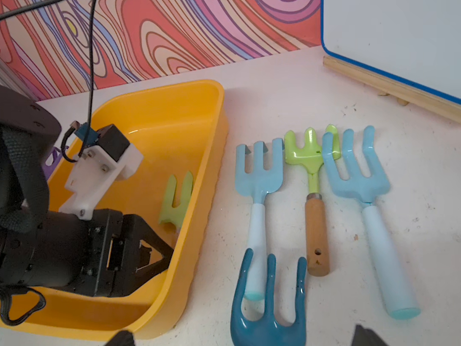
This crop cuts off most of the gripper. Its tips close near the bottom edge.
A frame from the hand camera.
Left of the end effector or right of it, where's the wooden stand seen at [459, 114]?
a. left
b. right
b
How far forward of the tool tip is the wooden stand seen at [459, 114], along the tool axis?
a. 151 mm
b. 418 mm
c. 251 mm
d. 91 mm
c
